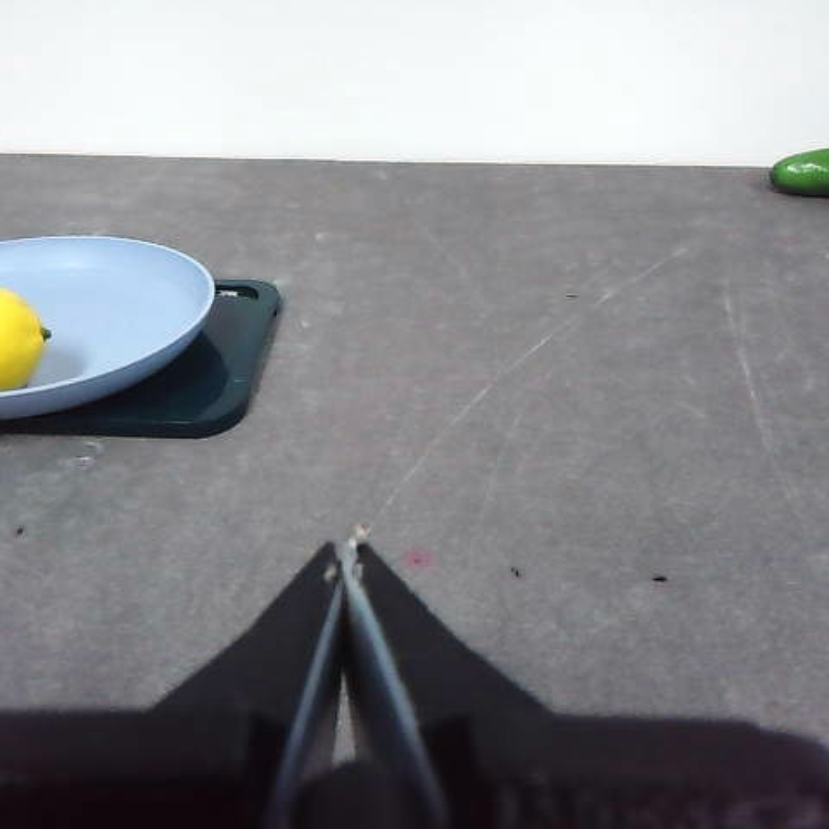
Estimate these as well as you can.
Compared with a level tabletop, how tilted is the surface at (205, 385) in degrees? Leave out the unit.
3
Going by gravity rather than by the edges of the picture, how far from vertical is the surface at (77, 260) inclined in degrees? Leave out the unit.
53
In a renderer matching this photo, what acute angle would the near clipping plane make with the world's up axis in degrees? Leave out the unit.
34
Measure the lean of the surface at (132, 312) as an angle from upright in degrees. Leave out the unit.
78
